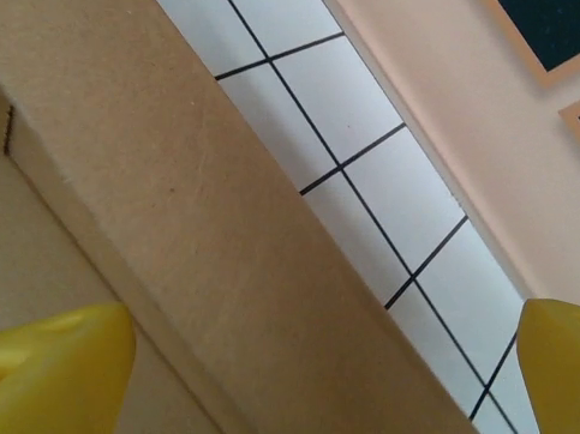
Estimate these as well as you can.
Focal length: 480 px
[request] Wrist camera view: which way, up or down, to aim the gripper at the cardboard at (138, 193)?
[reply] It has to go up to point at the cardboard at (138, 193).
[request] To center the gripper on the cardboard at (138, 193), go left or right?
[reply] Left.
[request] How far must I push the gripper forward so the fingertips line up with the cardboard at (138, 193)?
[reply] Approximately 2.1 centimeters.
